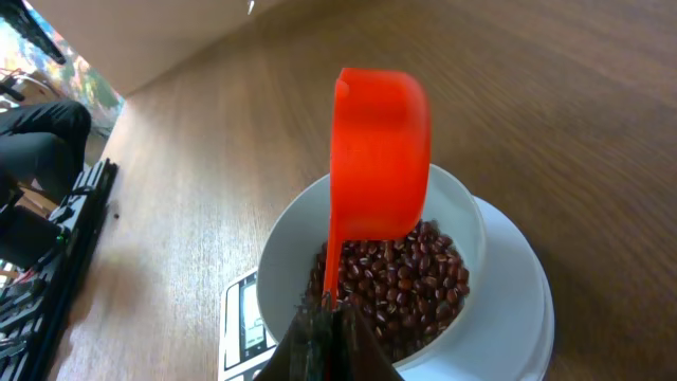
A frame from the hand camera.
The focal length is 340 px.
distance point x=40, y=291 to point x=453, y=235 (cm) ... 45.1
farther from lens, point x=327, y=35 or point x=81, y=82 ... point x=81, y=82
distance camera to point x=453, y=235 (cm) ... 19.5
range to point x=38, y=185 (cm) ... 138.0
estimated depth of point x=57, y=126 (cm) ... 156.3
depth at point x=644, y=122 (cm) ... 24.5
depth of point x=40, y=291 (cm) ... 38.4
